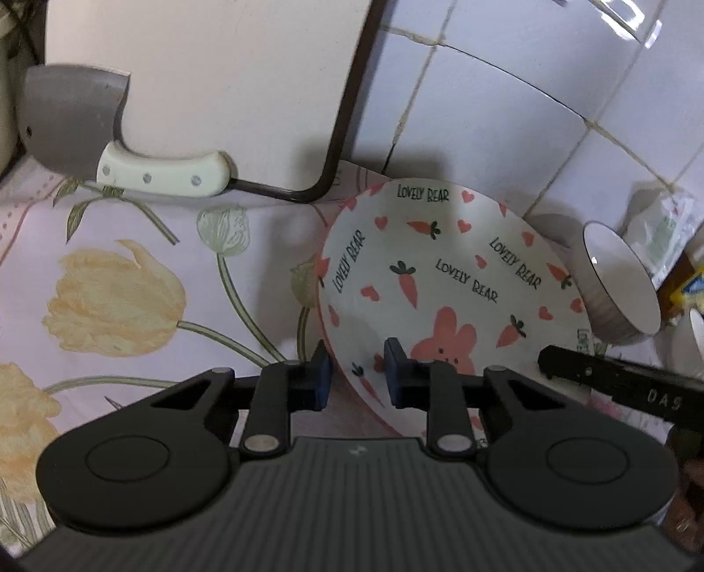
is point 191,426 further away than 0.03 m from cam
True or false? true
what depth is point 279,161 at 0.209 m
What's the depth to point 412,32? 0.181 m
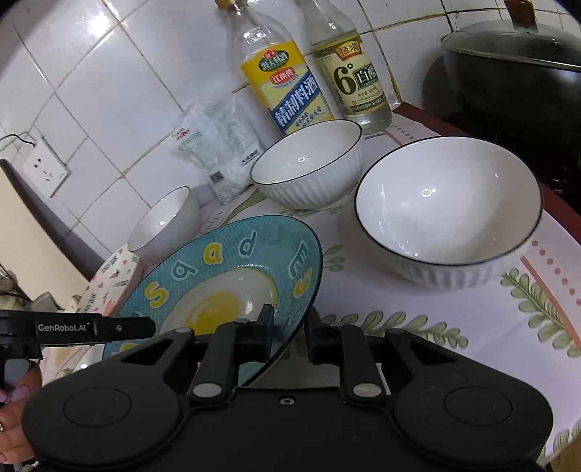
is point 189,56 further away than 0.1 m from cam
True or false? true
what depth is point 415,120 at 0.303 m
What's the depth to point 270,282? 0.200 m
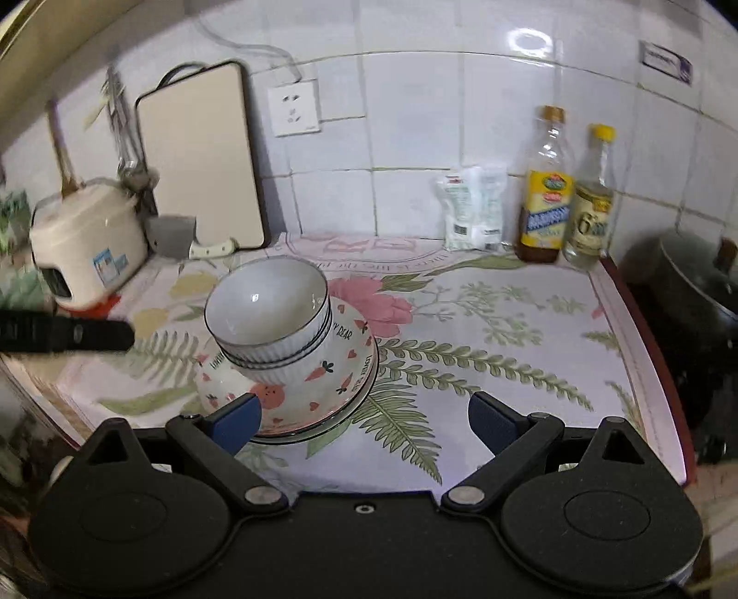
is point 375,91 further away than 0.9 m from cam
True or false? false
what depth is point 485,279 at 0.499 m
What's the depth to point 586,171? 0.428 m
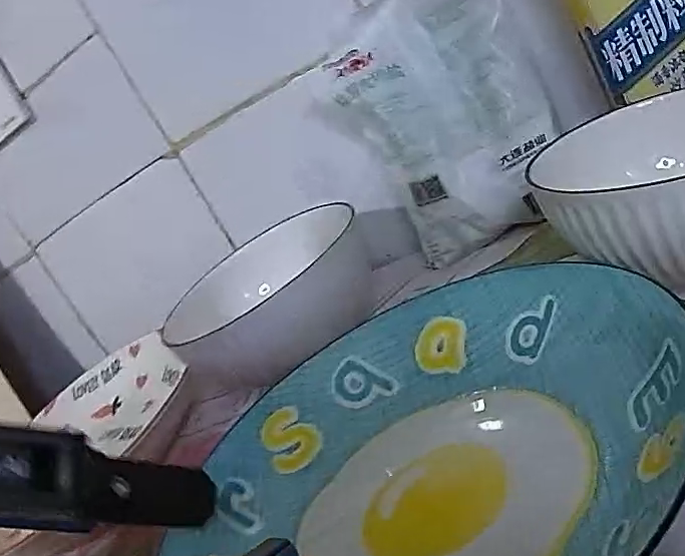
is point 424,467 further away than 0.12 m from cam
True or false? true
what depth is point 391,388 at 0.305 m
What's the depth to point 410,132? 0.382 m
